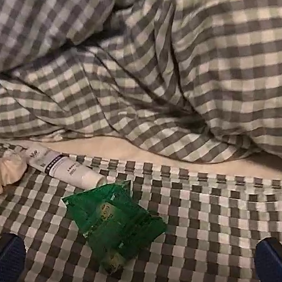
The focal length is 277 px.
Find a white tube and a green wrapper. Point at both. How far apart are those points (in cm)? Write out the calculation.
White tube: pixel (65, 167), depth ≈ 26.8 cm
Green wrapper: pixel (114, 222), depth ≈ 21.4 cm
Offset in the image plane ≈ 6.8 cm
Depth offset = 26.8 - 21.4 = 5.4 cm
Distance = sqrt(offset in the image plane^2 + depth offset^2) = sqrt(6.8^2 + 5.4^2) = 8.7 cm
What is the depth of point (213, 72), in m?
0.217
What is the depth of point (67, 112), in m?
0.305
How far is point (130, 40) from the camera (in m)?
0.246
